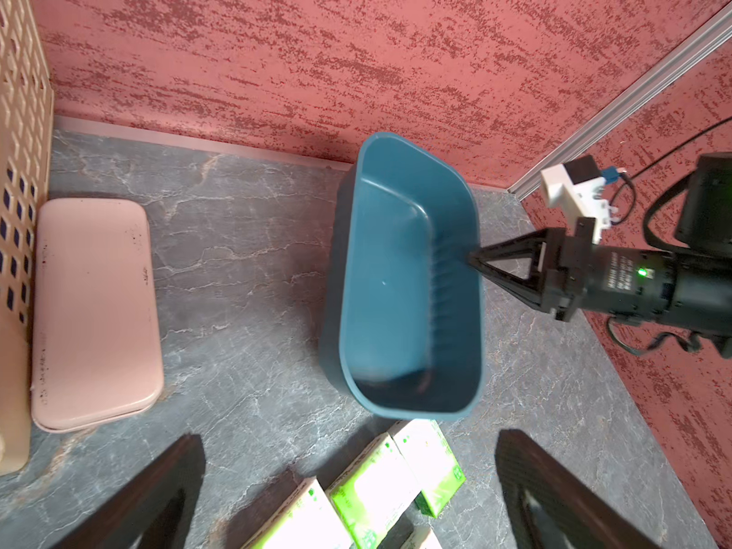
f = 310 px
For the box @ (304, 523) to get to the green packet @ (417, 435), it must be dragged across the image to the right.
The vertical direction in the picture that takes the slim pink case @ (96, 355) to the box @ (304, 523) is down.
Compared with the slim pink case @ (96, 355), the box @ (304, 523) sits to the right in the photo.
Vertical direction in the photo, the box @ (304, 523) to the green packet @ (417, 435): up.
